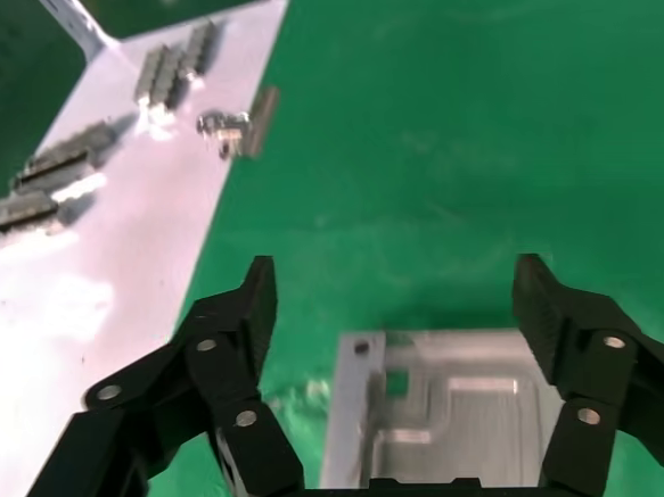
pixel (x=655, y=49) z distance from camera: 29.5 cm
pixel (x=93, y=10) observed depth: 84.9 cm
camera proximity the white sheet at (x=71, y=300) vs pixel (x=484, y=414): pixel (x=484, y=414)
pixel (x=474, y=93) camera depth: 32.9 cm
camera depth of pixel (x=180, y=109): 67.4 cm
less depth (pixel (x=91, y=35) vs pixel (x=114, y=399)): pixel (x=114, y=399)
